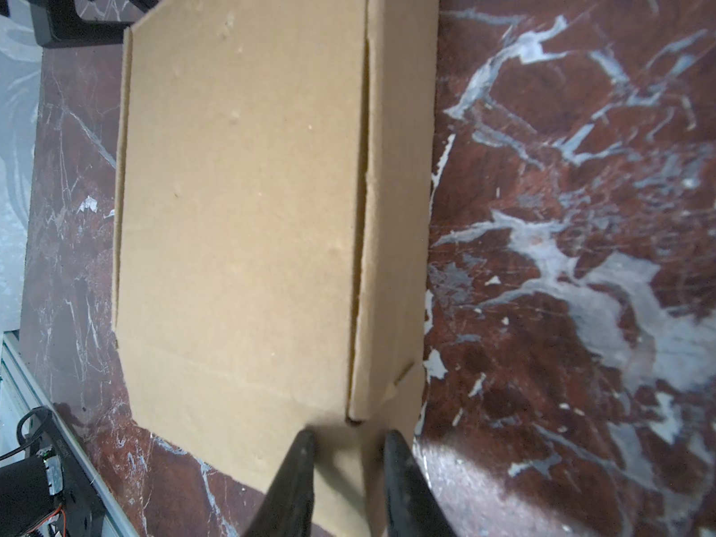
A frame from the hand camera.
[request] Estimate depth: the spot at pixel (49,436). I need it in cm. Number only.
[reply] 32.5
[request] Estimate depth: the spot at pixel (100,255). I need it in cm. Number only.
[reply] 28.6
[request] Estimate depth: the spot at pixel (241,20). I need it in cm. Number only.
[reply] 11.0
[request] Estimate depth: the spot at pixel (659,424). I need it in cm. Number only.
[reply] 9.1
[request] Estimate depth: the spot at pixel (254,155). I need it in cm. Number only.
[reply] 10.6
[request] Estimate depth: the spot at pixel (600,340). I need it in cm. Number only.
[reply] 9.7
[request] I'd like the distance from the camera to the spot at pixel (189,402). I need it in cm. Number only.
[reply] 12.7
